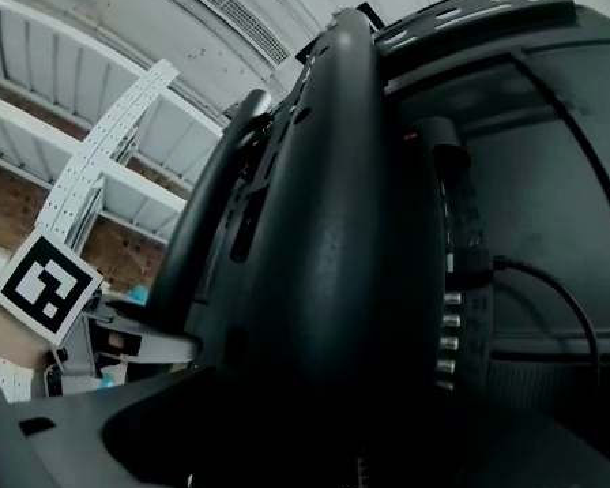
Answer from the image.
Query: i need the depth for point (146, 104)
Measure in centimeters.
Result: about 57.1 centimeters
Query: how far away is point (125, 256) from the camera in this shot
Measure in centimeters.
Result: about 94.7 centimeters
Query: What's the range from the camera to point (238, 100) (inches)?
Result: about 52.4 inches
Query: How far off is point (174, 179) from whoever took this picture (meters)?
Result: about 1.186 meters
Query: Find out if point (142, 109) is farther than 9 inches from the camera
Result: yes
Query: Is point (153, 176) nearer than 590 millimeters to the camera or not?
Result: no
